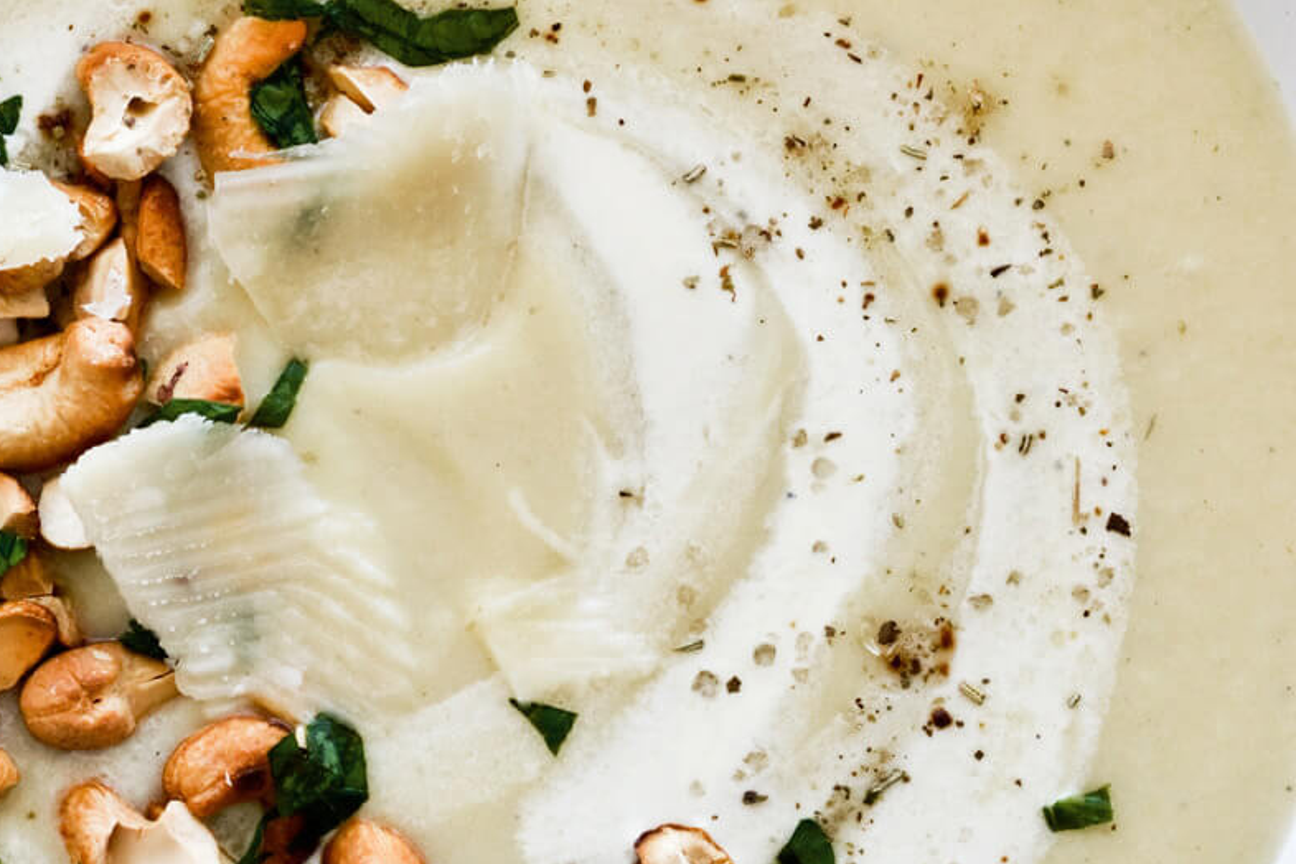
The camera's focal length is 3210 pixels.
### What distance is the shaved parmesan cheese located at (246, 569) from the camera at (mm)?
Looks like 341 millimeters.

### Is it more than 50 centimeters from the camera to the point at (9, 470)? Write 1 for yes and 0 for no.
0

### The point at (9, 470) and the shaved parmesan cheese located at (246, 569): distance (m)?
About 0.028 meters.

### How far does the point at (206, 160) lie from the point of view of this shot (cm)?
Looks like 34.2 centimeters.

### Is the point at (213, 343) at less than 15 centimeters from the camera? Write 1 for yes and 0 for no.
0

